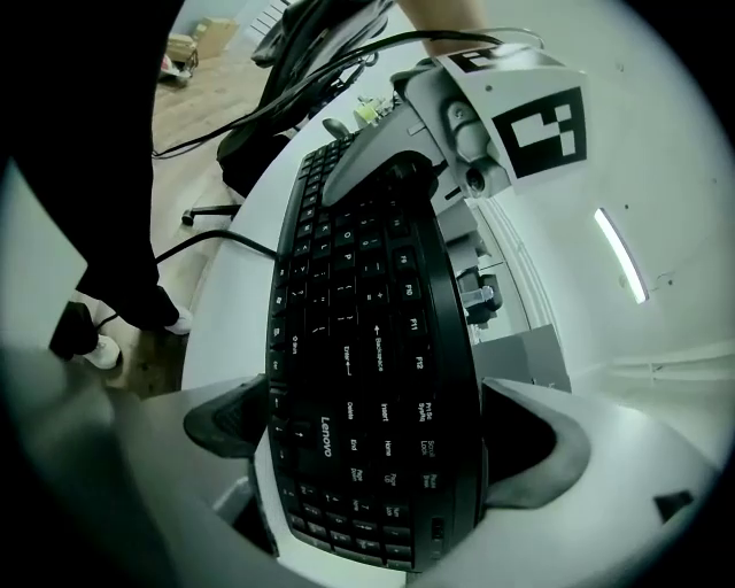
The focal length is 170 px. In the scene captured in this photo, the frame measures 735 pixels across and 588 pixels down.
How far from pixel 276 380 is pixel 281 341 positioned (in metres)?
0.03

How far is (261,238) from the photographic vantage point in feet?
0.49

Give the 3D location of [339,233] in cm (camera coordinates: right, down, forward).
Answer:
(-2.2, -4.4, 12.2)

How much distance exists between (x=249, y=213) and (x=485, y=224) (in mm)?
4341

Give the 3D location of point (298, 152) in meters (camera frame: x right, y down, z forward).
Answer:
(-0.116, -0.231, 0.225)

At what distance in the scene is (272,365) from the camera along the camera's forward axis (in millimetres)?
109

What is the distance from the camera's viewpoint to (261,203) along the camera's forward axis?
15.5 cm

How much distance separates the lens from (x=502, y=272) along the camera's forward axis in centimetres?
284.2

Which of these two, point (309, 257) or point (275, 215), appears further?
point (275, 215)

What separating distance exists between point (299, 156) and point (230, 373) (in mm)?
306

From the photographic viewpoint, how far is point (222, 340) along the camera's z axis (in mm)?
101

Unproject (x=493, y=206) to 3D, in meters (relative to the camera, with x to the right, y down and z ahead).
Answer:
(2.595, -1.837, 2.959)

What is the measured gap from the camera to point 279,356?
0.360ft

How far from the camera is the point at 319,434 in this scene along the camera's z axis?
0.299 ft

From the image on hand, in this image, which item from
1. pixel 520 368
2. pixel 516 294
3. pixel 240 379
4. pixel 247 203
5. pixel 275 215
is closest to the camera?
pixel 240 379

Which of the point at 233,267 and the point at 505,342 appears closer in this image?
the point at 233,267

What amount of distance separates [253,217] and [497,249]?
13.174 ft

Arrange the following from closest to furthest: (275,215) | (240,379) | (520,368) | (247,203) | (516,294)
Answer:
(240,379) → (247,203) → (275,215) → (520,368) → (516,294)

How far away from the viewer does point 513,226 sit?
2.60 metres

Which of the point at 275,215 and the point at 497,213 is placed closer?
the point at 275,215

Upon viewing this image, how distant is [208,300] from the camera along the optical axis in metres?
0.10

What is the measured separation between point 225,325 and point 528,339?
624mm

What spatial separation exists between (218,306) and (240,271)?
0.114 ft
